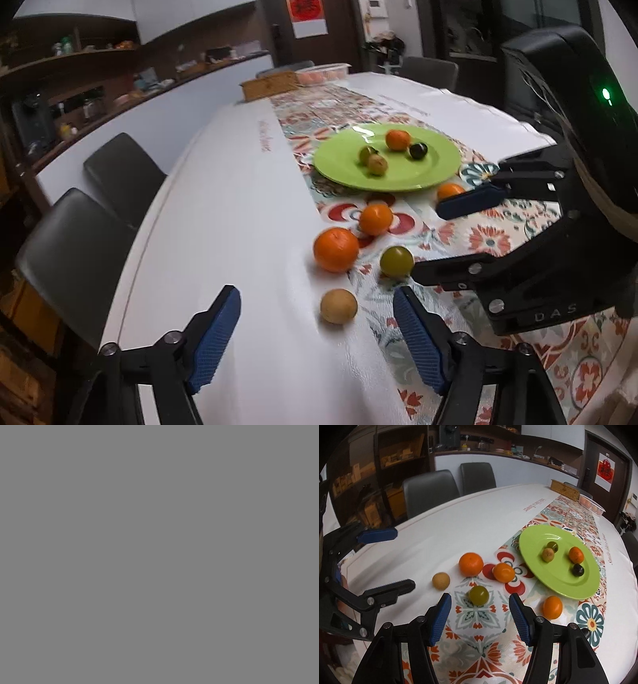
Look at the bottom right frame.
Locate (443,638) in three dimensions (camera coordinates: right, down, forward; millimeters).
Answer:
(-49, 102, 136)

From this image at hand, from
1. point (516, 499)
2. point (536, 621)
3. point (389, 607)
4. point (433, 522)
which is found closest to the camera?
point (536, 621)

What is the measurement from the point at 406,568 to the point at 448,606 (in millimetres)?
157

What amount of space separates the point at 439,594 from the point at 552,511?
1.660ft

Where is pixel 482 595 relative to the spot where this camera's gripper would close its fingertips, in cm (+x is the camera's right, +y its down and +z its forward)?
(0.2, 0.8, 3.2)

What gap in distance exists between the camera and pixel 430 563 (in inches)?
8.70

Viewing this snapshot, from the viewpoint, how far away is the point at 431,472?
61.4 centimetres

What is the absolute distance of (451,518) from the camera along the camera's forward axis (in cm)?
33.6

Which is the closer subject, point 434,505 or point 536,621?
point 536,621

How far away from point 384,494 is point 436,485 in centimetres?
40.4

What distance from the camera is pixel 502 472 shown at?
117.5 cm

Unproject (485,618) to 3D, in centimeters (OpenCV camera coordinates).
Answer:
(0.7, 7.8, 15.8)

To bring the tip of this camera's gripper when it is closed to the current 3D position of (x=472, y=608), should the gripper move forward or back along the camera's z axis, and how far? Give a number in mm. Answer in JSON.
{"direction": "forward", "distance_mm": 40}

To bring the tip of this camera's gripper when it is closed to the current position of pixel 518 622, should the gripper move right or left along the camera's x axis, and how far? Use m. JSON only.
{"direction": "right", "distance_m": 0.030}

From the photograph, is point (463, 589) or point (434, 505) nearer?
point (463, 589)

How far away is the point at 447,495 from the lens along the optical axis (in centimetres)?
73.8

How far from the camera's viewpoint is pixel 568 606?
0.16 metres

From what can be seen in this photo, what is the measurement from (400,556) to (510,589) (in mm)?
238

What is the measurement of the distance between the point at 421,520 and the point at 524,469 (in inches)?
75.53

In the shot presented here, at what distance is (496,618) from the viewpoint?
0.16 metres

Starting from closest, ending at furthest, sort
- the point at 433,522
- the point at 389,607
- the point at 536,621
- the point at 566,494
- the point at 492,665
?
the point at 536,621, the point at 492,665, the point at 389,607, the point at 433,522, the point at 566,494

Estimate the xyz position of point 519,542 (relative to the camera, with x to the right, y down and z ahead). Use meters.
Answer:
(0.078, -0.039, 0.235)

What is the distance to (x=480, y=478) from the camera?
3.035 feet

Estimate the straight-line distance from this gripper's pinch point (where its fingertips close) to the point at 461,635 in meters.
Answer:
0.07

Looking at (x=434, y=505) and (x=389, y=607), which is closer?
(x=389, y=607)

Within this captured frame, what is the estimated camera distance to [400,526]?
1.020ft

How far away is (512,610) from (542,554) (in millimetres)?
156
